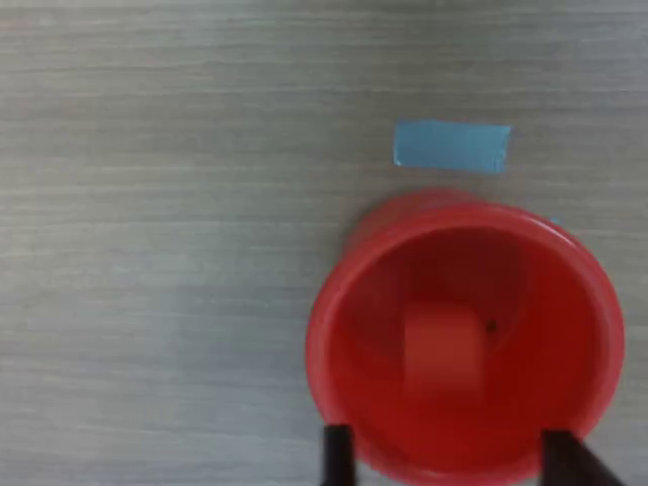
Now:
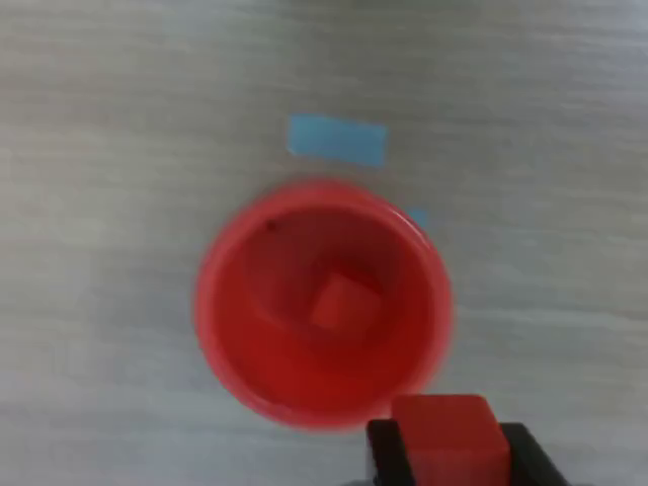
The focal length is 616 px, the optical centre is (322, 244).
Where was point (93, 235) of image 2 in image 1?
[176, 272]
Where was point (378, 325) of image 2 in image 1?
[512, 361]
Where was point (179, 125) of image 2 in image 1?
[267, 142]
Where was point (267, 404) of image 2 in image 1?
[402, 470]
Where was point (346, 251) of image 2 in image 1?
[465, 274]
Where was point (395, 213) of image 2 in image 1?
[556, 233]
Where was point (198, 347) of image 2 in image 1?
[297, 391]
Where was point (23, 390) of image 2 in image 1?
[108, 446]
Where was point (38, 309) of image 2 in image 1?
[120, 357]
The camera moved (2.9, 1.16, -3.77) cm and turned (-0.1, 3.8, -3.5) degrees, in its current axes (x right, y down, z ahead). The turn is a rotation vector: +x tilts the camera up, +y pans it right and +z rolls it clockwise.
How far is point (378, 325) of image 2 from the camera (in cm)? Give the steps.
In image 1: (512, 361)
Lens distortion: small
With the camera's turn undone = (512, 361) rotated by (0.1, -3.8, 3.5) degrees = (461, 368)
Shift in x = 461 - 378 = 83 px
Pixels from centre = 461 - 322 = 139 px
Depth = (focal length * move right - pixels from centre * move ahead) / shift = (616 * 2.9 - 139 * (-3.77)) / 83 = (1786.4 - (-524.03)) / 83 = 2310.43 / 83 = 27.8 cm
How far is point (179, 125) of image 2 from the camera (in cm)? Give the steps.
In image 1: (267, 142)
Lens distortion: small
With the camera's turn undone = (267, 142) rotated by (0.1, -3.8, 3.5) degrees = (232, 136)
Shift in x = 232 - 179 = 53 px
Pixels from centre = 232 - 322 = -90 px
Depth = (focal length * move right - pixels from centre * move ahead) / shift = (616 * 2.9 - (-90) * (-3.77)) / 53 = (1786.4 - 339.3) / 53 = 1447.1 / 53 = 27.3 cm
